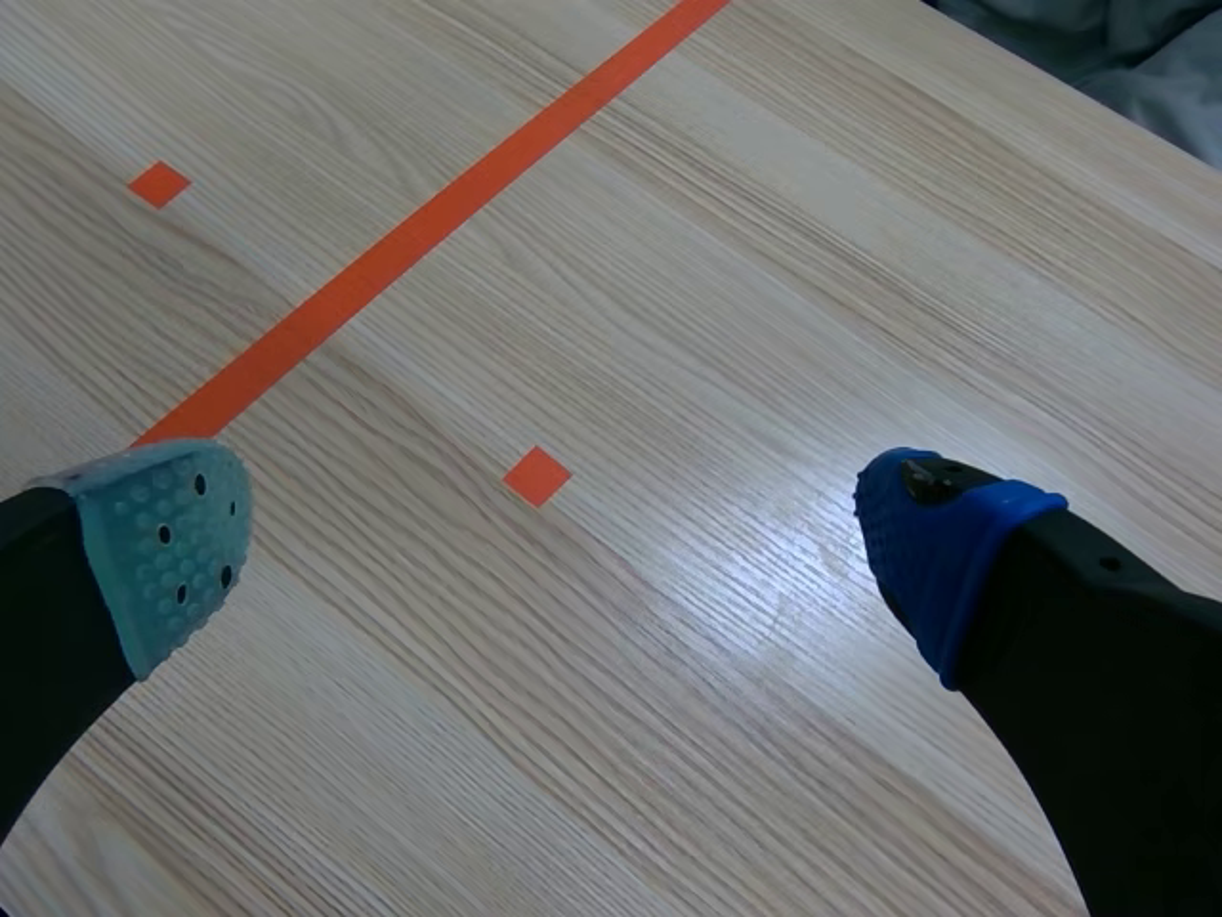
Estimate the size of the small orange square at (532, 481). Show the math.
True size ~ 2.0 cm
Edge pixels: (520, 494), (555, 459)
Size in the image = sqrt((555 - 520)**2 + (494 - 459)**2) = 49 px
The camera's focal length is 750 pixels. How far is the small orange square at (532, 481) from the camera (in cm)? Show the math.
Distance from the camera = focal length * true size / size in the image = 750 * 2.0 / 49 = 30.6 cm
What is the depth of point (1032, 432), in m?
0.338
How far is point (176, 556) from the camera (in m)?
0.092
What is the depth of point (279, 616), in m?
0.263
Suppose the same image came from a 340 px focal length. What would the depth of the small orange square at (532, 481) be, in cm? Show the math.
Distance from the camera = focal length * true size / size in the image = 340 * 2.0 / 49 = 13.9 cm
